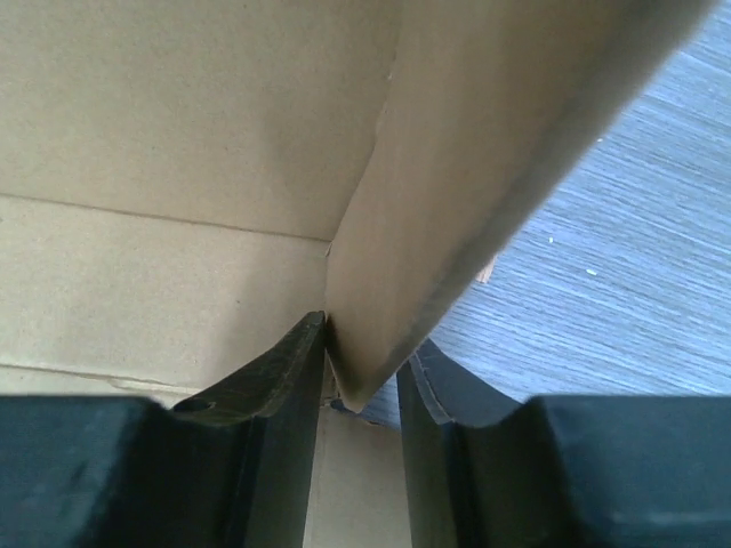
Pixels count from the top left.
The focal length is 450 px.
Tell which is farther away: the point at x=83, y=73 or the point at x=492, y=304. point at x=492, y=304
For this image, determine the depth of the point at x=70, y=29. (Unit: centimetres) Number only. 9.8
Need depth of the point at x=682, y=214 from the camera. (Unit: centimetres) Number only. 20.2
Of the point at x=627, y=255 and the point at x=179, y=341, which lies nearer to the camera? point at x=179, y=341
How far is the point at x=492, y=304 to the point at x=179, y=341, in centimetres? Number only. 11.9
